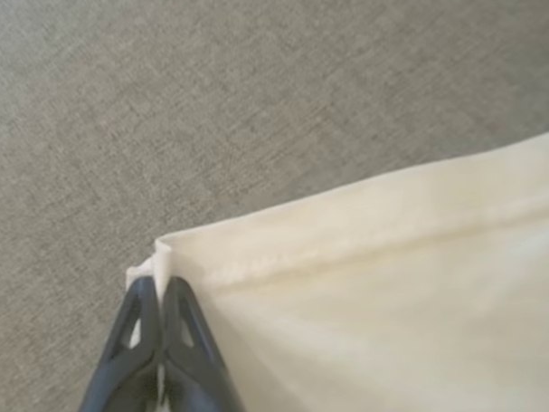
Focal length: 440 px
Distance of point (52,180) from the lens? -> Around 111 millimetres.
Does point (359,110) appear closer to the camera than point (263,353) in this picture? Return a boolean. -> False
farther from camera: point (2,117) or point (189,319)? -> Point (2,117).
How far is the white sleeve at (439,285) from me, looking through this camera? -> Around 103 millimetres.
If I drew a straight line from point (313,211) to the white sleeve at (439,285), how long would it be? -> Around 30 millimetres.
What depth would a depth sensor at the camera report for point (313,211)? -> Around 108 millimetres.
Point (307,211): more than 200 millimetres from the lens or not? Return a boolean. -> False
